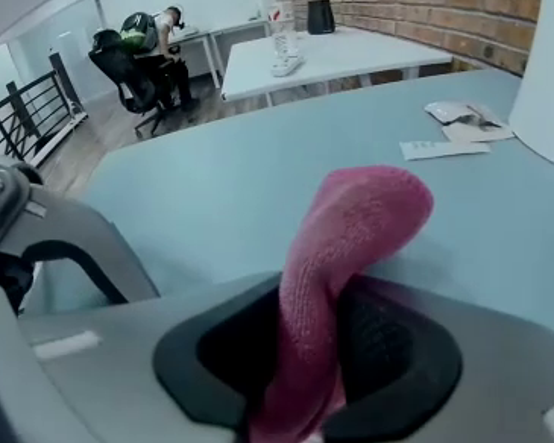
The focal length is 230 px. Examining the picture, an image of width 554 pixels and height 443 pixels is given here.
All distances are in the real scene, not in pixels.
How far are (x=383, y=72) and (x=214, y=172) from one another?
1.722 ft

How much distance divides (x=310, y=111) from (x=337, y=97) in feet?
0.182

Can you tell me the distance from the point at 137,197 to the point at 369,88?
1.165 ft

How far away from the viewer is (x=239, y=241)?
0.572 feet

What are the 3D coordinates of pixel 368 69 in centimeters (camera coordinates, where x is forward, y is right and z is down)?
(40.7, 20.0, -33.6)

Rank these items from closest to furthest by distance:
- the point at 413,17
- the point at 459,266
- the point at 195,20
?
the point at 459,266, the point at 413,17, the point at 195,20

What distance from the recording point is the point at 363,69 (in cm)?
40.7

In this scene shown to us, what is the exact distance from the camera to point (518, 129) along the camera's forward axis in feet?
0.519

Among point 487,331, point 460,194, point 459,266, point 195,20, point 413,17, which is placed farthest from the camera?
point 195,20

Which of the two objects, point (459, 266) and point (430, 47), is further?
point (430, 47)

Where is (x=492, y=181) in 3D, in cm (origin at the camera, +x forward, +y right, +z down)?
(14.5, 18.4, -2.4)

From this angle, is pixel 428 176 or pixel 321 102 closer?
pixel 428 176

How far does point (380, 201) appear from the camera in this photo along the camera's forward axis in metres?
0.087

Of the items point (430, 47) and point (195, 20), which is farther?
point (195, 20)

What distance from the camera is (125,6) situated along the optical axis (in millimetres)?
2333

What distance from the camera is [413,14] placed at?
0.442 meters

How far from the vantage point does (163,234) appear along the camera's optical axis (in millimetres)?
197

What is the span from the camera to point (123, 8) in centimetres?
234.7

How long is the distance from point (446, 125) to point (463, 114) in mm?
25

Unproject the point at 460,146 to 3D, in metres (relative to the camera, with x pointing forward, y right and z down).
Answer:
(0.175, 0.182, -0.066)

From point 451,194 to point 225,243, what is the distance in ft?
0.591

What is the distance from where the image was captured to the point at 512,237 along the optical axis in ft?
0.376

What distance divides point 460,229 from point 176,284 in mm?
201
